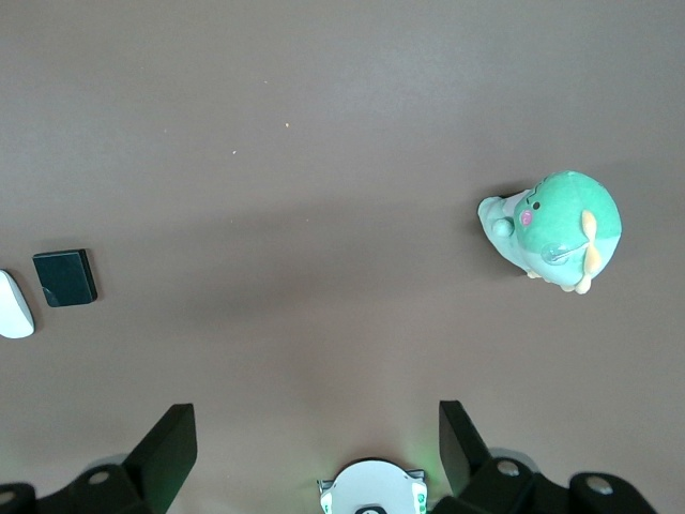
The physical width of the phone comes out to 8 cm.
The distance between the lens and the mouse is 63 cm.
